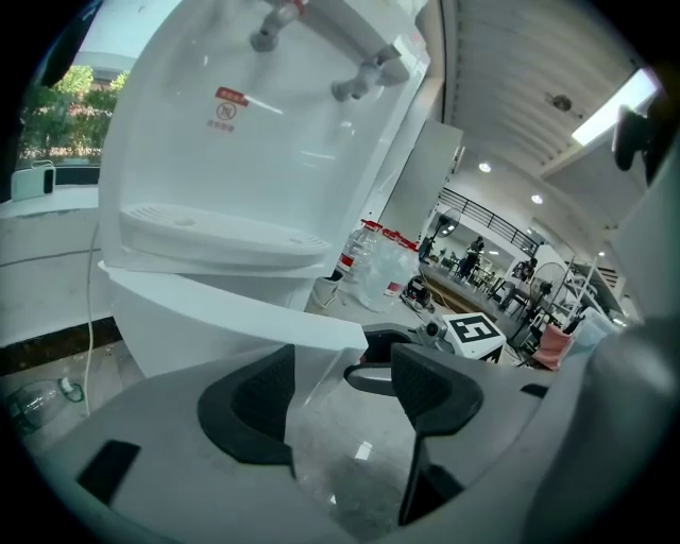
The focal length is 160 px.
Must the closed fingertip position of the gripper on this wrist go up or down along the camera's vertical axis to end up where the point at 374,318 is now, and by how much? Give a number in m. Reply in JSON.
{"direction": "down", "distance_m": 0.262}

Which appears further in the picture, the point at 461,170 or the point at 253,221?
the point at 461,170

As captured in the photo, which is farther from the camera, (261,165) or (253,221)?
(253,221)

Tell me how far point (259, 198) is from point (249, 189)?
0.052 ft

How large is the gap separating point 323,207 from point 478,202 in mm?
7591

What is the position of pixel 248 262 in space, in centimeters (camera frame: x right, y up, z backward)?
(-10.1, 0.7, -15.3)

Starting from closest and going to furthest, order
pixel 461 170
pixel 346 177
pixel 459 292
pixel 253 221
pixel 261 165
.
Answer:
pixel 261 165 < pixel 253 221 < pixel 346 177 < pixel 459 292 < pixel 461 170

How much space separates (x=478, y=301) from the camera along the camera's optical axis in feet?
7.100

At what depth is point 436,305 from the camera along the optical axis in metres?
1.846

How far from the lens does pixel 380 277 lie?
1.004m

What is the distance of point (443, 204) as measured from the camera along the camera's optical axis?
591.4 centimetres

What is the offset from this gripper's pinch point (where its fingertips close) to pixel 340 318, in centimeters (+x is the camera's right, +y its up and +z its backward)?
(-3.0, -21.7, -75.0)

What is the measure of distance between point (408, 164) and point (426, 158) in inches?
7.60

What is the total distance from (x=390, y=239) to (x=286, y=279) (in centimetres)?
88.6

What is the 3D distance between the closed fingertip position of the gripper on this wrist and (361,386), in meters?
0.076

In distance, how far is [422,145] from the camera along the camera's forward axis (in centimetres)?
130.9

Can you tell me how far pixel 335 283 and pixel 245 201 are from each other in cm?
58.3

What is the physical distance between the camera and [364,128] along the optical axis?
7.04 inches

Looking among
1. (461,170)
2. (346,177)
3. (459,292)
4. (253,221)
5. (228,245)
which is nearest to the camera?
(228,245)

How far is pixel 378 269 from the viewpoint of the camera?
101.6 centimetres

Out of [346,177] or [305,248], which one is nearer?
[305,248]

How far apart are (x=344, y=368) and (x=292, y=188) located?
0.718 feet

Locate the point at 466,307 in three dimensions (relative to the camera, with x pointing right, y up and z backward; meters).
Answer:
(1.874, -0.590, -2.077)

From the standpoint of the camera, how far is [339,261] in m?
1.081

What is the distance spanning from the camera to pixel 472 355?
0.131m

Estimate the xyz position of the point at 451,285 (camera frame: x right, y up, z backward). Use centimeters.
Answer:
(167.9, -25.5, -225.8)

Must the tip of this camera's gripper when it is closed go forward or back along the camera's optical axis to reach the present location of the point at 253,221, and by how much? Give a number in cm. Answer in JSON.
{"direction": "forward", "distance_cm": 6.2}
